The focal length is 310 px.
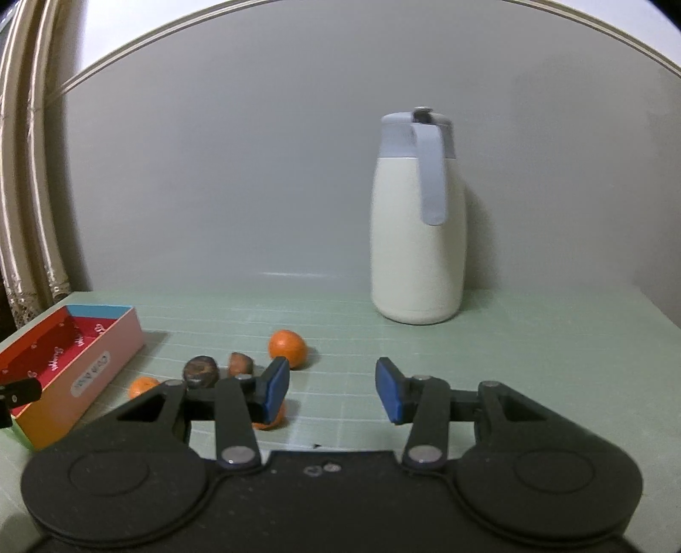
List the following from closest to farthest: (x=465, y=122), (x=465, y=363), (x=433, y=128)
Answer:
(x=433, y=128) → (x=465, y=363) → (x=465, y=122)

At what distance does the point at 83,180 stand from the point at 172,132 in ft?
0.989

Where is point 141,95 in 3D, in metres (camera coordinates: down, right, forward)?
(-0.384, -0.379, 0.455)

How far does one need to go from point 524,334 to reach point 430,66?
41.2 cm

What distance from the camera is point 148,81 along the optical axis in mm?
443

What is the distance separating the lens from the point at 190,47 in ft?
1.349

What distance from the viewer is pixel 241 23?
387mm

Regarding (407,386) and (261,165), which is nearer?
(407,386)

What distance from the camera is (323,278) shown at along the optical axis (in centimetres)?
53.9

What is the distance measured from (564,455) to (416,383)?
0.055 m

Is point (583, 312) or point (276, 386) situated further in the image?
point (583, 312)

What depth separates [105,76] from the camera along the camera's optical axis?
1.450 ft

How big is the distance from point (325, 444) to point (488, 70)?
0.547 m

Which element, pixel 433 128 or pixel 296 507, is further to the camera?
pixel 433 128

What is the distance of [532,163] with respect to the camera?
0.408m

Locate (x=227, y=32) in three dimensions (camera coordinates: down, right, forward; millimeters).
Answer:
(-449, -184, 396)

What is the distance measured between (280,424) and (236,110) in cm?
47.4

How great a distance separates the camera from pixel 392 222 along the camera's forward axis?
0.361 m

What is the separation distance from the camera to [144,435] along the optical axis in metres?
0.056

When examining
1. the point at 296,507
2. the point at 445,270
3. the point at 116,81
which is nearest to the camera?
the point at 296,507

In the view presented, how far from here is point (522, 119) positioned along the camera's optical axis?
0.385 m

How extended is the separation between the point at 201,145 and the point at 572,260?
0.692 m

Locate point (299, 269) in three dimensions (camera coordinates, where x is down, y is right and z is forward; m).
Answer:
(-0.033, -0.058, 0.539)
